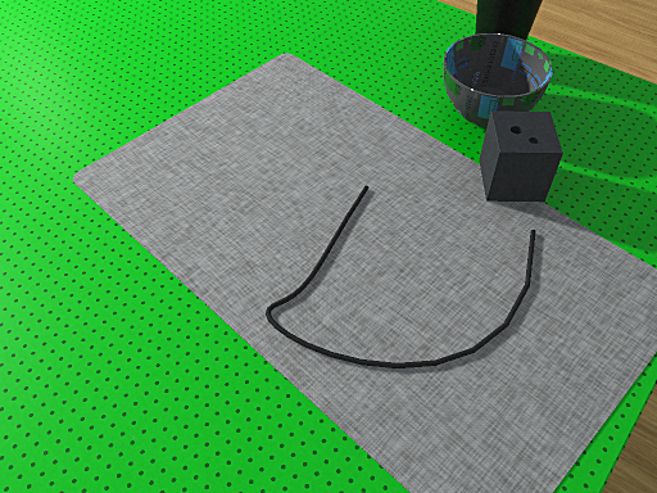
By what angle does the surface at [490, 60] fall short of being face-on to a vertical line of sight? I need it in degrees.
69
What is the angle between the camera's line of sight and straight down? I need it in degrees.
39
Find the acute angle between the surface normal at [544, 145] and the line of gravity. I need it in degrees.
1
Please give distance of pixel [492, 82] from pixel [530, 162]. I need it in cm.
19.7
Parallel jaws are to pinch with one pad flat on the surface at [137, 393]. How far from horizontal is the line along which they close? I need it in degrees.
90
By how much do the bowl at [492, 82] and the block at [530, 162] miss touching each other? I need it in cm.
2.9
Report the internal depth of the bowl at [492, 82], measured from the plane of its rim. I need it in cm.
5.9
